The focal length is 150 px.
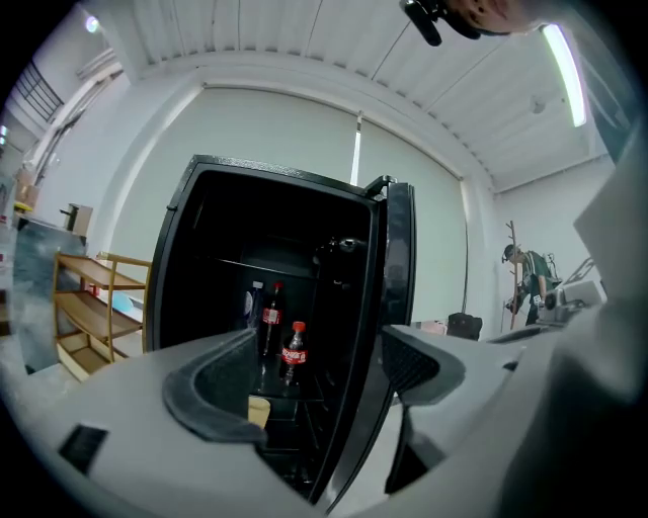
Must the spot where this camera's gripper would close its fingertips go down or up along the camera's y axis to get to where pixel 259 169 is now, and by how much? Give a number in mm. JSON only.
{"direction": "up", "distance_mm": 196}

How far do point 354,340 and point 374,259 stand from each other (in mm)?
133

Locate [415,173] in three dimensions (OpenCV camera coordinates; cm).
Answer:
(102.8, -88.7, 139.7)

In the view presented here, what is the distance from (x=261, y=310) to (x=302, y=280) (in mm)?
168

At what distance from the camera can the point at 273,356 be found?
430 mm

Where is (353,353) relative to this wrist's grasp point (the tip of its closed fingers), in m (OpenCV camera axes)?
(0.042, 0.101, 0.101)

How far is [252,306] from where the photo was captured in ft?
1.384

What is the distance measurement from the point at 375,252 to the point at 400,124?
2.022 m

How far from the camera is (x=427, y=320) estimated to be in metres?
1.212

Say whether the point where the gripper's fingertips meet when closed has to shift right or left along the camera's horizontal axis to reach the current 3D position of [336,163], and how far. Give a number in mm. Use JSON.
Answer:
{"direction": "right", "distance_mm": 117}

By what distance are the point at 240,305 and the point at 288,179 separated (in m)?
0.413

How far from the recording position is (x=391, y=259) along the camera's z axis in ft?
0.675

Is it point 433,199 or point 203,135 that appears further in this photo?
point 433,199

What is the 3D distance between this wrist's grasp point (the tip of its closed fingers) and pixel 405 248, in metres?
0.158

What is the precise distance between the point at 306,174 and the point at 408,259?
21.0cm

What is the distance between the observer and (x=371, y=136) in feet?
4.248

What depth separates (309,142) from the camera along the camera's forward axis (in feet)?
3.621

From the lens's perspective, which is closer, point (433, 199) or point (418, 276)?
point (418, 276)

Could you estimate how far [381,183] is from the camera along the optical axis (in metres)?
0.242

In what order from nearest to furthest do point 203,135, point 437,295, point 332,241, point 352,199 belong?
point 352,199 → point 332,241 → point 203,135 → point 437,295

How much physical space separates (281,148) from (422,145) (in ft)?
5.628

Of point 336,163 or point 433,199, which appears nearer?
point 336,163

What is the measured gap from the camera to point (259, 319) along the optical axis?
1.398 ft

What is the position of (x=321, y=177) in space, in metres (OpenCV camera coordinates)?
(0.000, -0.133, 0.246)

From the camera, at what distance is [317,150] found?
1113mm

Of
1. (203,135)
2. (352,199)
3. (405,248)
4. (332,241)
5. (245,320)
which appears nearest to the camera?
(405,248)

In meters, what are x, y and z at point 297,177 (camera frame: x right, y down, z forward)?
(-0.040, -0.128, 0.237)
